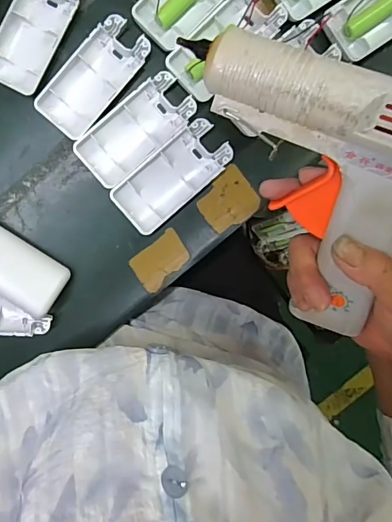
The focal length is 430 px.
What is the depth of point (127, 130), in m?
0.331
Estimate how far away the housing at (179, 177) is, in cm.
33.8
